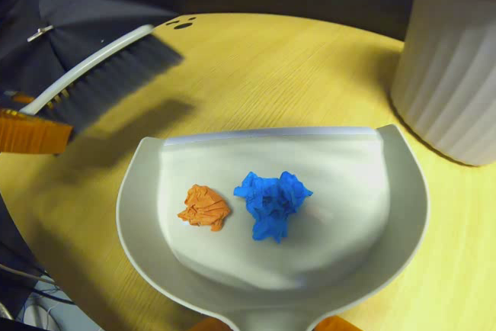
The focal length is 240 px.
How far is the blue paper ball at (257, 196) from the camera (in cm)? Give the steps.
Actual size ≈ 4.4 cm
Endpoints: (239, 186), (290, 216)
Size in the image = sqrt((290 - 239)^2 + (216 - 186)^2) = 59 px
Depth = focal length * actual size / size in the image = 240 * 4.4 / 59 = 17.9 cm
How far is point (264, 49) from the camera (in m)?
0.301
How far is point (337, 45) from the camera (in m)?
0.303
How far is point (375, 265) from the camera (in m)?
0.138
